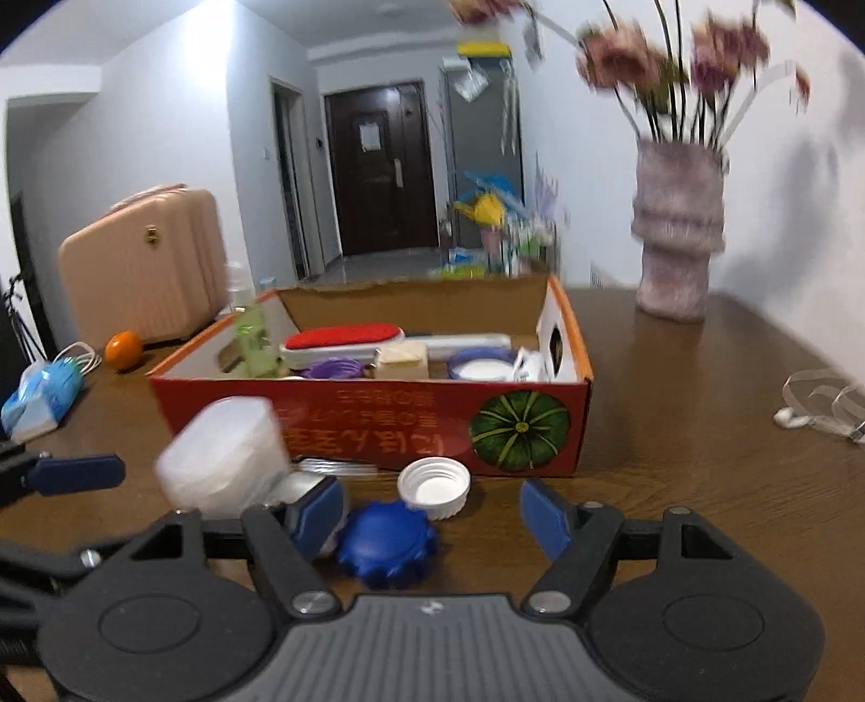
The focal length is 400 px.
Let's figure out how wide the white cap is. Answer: 4.2 centimetres
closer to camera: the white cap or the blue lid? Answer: The blue lid
